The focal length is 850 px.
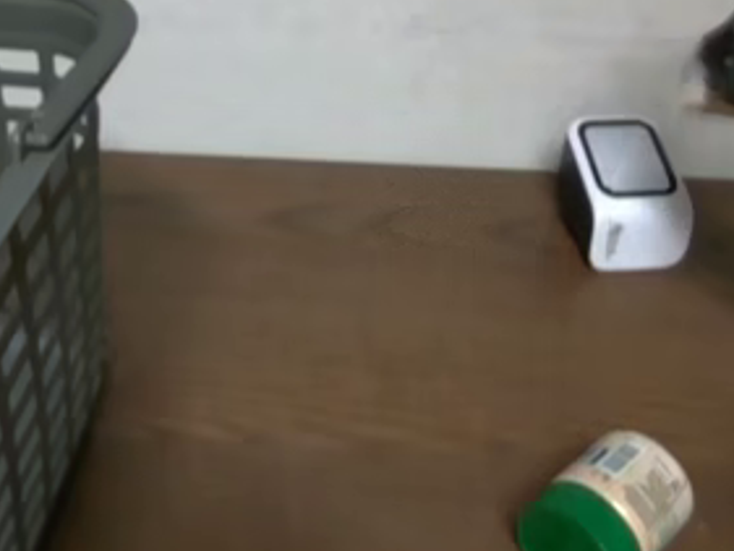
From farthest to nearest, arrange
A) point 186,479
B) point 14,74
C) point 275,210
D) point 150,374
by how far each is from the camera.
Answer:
point 275,210, point 150,374, point 186,479, point 14,74

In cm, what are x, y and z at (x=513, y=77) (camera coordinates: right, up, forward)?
(13.4, 18.4, 77.9)

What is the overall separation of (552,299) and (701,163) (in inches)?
10.48

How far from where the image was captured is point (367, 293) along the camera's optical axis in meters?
0.69

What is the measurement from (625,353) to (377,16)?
0.35 m

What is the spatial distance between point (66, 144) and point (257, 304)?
1.075 feet

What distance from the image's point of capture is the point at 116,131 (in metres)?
0.81

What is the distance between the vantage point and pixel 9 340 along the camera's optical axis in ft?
1.12

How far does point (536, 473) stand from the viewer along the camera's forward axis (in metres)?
0.56

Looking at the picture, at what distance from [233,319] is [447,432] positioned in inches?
7.33

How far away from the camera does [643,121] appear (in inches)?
29.70

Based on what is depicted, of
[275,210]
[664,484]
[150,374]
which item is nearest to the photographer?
[664,484]

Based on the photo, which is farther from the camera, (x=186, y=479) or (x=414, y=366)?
(x=414, y=366)

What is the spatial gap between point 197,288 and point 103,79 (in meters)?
0.33

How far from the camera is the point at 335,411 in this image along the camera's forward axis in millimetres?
594

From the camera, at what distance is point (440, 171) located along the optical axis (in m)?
0.83

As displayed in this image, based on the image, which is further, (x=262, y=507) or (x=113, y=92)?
(x=113, y=92)

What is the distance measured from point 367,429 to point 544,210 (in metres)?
0.31

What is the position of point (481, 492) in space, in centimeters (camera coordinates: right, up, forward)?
(7.2, -13.7, 55.2)

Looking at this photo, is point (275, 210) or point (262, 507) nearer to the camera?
point (262, 507)

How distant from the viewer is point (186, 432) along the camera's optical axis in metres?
0.57

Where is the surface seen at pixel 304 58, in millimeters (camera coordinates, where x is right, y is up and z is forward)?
(-58, 198, 764)

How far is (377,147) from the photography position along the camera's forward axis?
82.5 cm
